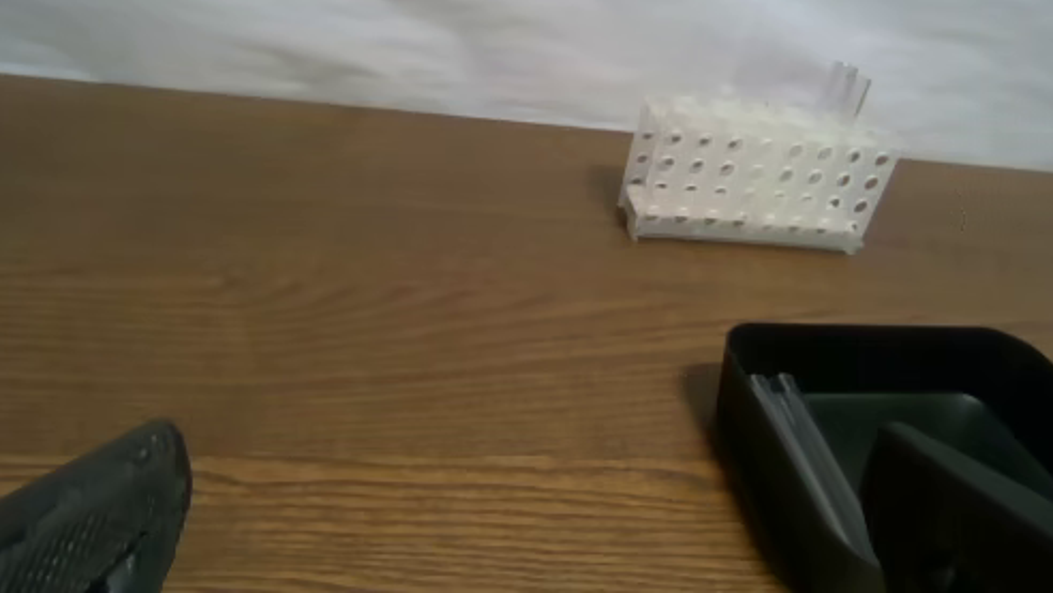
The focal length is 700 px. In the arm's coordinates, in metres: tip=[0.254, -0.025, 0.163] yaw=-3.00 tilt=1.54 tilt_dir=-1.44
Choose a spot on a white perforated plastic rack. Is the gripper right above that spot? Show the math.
White perforated plastic rack: pixel (745, 172)
Going straight down, the gripper lands: below the picture
Gap right in the picture ~ 0.153 m
Gap up in the picture ~ 0.381 m
Picture right, in the arm's axes = (cos(yaw), sin(yaw)) = (cos(-3.00), sin(-3.00)) = (-0.990, -0.141)
Picture up, in the arm's axes = (-sin(yaw), cos(yaw)) = (0.141, -0.990)
Move = gap right * picture right + gap up * picture up = 0.153 * (-0.990, -0.141) + 0.381 * (0.141, -0.990) = (-0.098, -0.399) m
Target = tip + move = (0.254, -0.025) + (-0.098, -0.399) = (0.156, -0.424) m
Distance to move = sqrt((-0.098)**2 + (-0.399)**2) = 0.411 m
Lined up (within 0.02 m)? 0.411 >= 0.02, so no
